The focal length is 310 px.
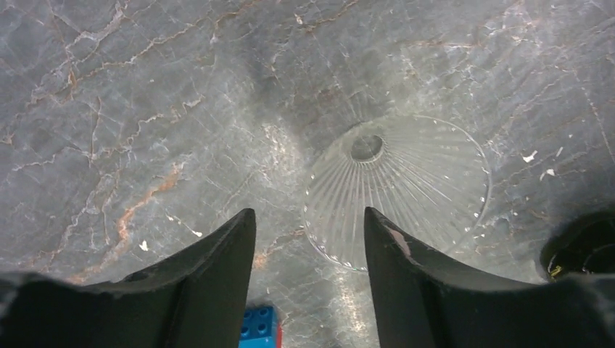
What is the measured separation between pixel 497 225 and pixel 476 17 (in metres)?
0.170

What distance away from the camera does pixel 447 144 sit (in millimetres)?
230

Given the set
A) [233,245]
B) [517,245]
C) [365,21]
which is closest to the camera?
[233,245]

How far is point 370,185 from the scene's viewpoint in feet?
0.797

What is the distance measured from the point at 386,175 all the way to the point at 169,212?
0.561ft

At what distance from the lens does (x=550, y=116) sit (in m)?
0.224

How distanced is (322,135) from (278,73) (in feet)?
0.168

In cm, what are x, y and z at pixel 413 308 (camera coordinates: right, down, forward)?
(2.4, 3.1, 7.3)

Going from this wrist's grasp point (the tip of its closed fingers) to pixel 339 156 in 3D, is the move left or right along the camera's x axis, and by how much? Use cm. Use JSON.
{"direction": "right", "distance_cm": 2.2}

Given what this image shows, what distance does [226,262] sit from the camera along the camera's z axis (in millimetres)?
93

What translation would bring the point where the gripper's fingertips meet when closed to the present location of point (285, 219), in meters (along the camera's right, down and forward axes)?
(-0.020, 0.017, 0.104)

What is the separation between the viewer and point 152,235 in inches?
10.00

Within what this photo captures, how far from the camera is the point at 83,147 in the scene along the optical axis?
218 mm

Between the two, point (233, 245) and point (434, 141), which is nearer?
point (233, 245)

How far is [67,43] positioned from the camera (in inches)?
7.39

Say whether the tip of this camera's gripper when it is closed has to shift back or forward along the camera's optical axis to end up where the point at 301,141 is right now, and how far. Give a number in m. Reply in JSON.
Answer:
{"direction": "forward", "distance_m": 0.074}

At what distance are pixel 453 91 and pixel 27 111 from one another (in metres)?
0.284

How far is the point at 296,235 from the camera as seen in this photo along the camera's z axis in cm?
26.1

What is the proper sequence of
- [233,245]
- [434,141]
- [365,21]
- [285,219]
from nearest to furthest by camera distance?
[233,245], [365,21], [434,141], [285,219]

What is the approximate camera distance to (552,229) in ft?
0.891

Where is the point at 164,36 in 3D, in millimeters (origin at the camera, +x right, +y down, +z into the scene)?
(-89, -84, 189)

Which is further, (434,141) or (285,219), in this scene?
(285,219)

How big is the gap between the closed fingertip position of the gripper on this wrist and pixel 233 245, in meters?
0.053

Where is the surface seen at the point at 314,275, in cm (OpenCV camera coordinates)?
(0.2, 9.1, 28.2)

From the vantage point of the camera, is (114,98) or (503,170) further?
(503,170)

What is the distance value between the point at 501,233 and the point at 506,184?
0.050m

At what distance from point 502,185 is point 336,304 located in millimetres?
181
